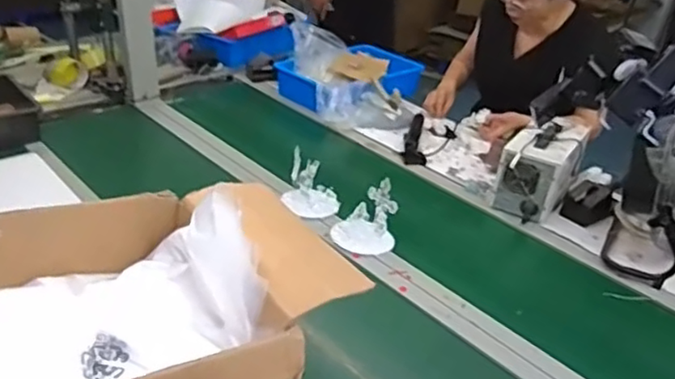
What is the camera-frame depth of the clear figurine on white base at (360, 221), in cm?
125.1
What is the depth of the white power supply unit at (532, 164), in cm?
142.7
